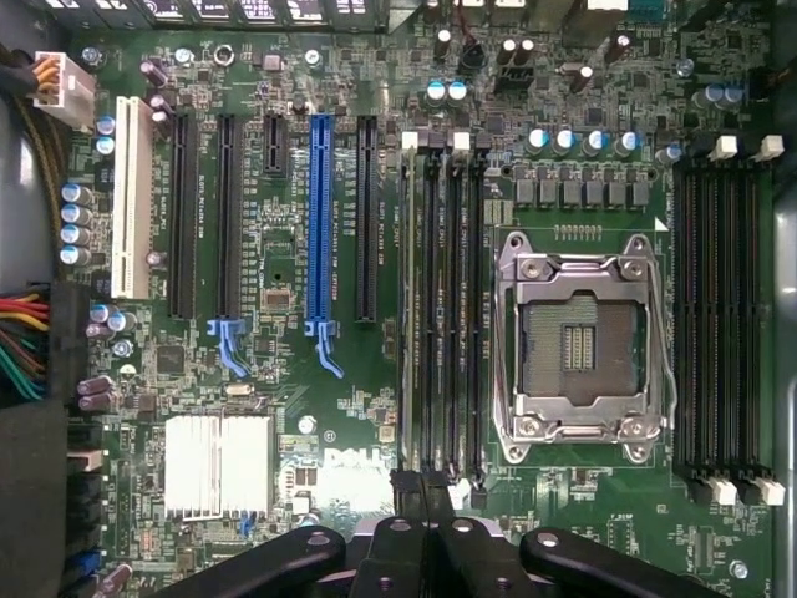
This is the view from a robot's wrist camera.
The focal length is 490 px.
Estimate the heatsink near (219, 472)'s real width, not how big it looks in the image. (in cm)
4.4 centimetres.
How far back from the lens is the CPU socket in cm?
21.9 centimetres.
